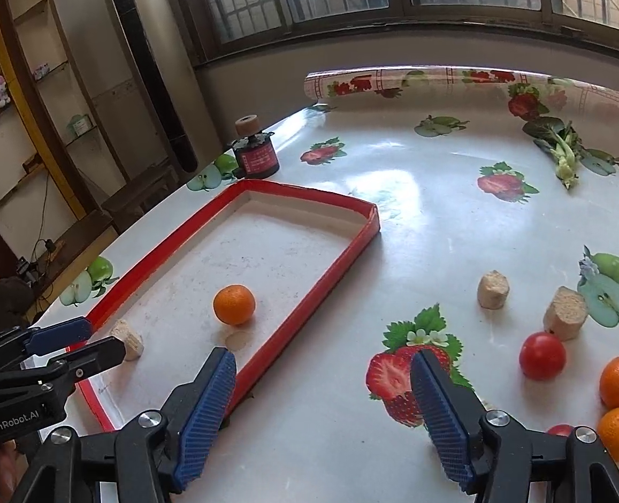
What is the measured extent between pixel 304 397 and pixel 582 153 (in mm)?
493

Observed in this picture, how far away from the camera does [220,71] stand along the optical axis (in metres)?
1.821

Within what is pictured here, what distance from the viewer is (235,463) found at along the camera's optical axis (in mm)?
183

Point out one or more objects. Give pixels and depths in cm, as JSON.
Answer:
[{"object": "desk", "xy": [419, 221], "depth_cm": 31.7}]

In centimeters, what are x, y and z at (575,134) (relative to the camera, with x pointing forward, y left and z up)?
(33.8, -38.0, 17.6)

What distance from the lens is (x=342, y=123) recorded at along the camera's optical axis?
57.0 centimetres

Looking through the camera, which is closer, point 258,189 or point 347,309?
point 347,309

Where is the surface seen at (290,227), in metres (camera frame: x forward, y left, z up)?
(0.356, 0.021, 0.026)

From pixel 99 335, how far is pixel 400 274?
320mm

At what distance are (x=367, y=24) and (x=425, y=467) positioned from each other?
5.085ft

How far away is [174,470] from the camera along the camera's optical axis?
6.0 centimetres

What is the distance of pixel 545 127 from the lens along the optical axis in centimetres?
37.1

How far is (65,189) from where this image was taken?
161.9 cm

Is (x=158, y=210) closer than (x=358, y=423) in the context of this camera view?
No

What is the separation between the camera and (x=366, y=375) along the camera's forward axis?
8.35 inches

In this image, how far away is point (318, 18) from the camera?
1380 millimetres

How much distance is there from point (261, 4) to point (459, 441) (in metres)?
2.194

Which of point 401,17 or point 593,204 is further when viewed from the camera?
point 401,17
